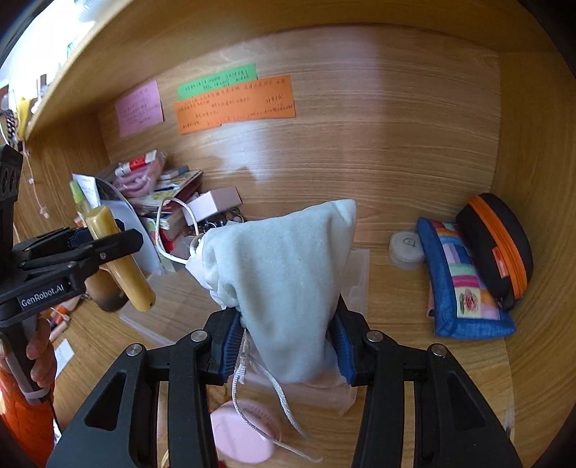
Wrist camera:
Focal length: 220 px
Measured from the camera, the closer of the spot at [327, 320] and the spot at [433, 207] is the spot at [327, 320].
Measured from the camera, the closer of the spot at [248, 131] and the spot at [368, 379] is the spot at [368, 379].
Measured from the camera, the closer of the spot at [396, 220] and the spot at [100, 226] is the spot at [100, 226].
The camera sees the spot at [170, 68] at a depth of 25.1 cm.
